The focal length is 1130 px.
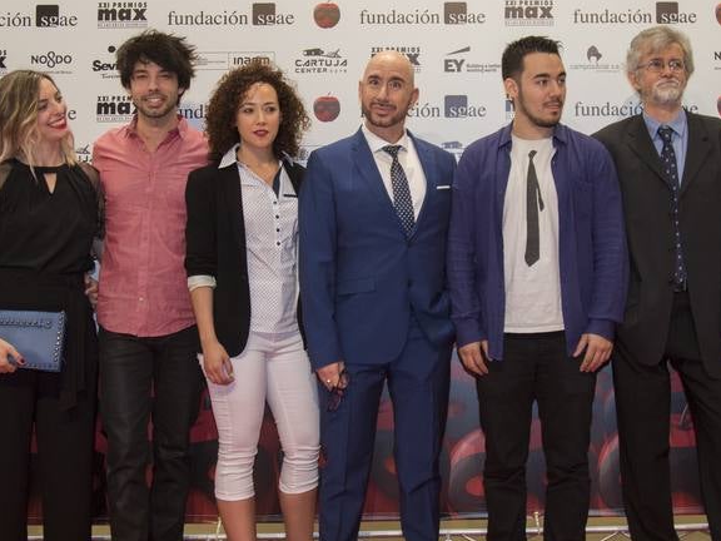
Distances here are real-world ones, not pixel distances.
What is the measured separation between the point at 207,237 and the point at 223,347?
14.3 inches

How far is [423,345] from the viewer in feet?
12.4

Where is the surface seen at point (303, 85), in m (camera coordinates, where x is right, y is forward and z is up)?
(-0.24, 4.60, 0.76)

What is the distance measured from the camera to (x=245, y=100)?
373 centimetres

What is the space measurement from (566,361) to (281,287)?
0.98m

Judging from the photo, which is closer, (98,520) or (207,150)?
(207,150)

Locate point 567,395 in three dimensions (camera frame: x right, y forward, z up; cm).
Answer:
(69, 381, -41)

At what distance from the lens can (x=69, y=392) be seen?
3.73 meters

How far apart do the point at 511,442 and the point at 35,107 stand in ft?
6.38

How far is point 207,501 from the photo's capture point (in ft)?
15.3

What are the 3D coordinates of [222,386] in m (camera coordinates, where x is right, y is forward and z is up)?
(-0.46, 3.77, -0.38)

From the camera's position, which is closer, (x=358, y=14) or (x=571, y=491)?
(x=571, y=491)

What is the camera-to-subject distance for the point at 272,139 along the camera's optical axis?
12.4 ft

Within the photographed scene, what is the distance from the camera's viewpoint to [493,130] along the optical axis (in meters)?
4.54

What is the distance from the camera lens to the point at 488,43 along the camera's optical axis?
15.1ft

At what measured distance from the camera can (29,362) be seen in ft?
12.0

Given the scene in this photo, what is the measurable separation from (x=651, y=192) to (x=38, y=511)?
8.98ft

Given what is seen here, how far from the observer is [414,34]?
458 cm

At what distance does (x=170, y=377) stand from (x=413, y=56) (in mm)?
1673

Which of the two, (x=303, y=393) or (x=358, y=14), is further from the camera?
(x=358, y=14)

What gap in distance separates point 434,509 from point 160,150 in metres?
1.54
